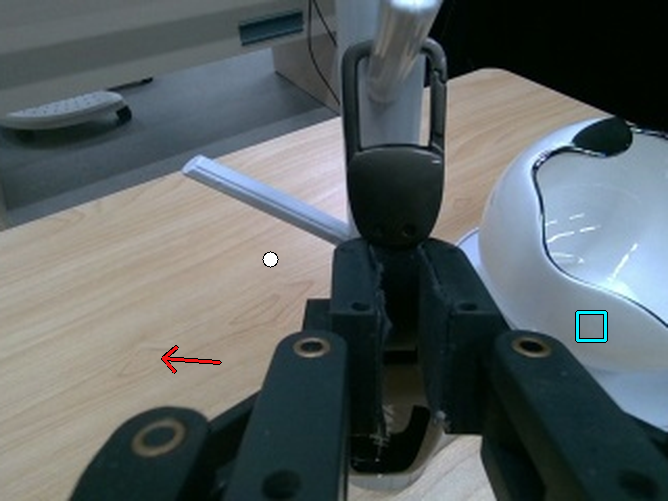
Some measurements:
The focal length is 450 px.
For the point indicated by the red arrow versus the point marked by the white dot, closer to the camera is the point indicated by the red arrow.
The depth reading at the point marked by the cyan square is 19.3 cm.
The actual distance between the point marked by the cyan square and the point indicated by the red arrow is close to 23.2 cm.
